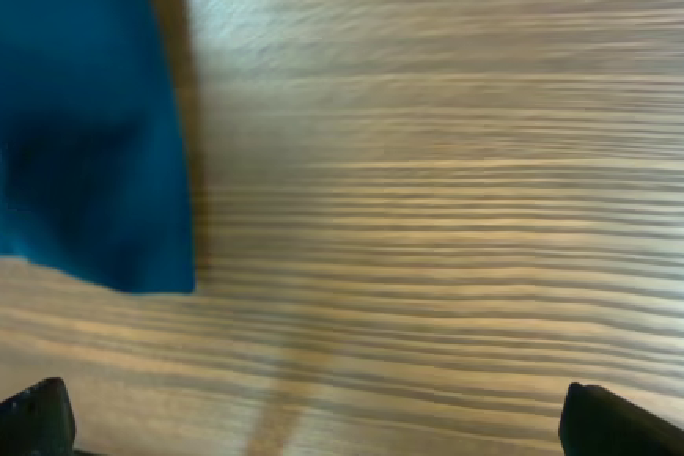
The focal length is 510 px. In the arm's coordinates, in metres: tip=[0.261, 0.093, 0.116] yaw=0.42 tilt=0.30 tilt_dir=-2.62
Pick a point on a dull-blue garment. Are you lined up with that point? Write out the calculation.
Dull-blue garment: pixel (7, 142)
Spot straight below the gripper: (424, 169)
Gap right in the picture: about -0.222 m
Gap up in the picture: about -0.011 m (measured in the arm's xy plane; from this camera angle, the point appears above the landing spot)
Picture right, in the arm's axes = (cos(yaw), sin(yaw)) = (cos(0.42), sin(0.42)) = (0.913, 0.408)
Picture up, in the arm's axes = (-sin(yaw), cos(yaw)) = (-0.408, 0.913)
Move = gap right * picture right + gap up * picture up = -0.222 * (0.913, 0.408) + (-0.011) * (-0.408, 0.913) = (-0.198, -0.101) m
New position = tip + move = (0.261, 0.093) + (-0.198, -0.101) = (0.063, -0.008) m
Length of the move = sqrt((-0.198)^2 + (-0.101)^2) = 0.222 m
Lined up (within 0.02 m)? 0.222 >= 0.02, so no
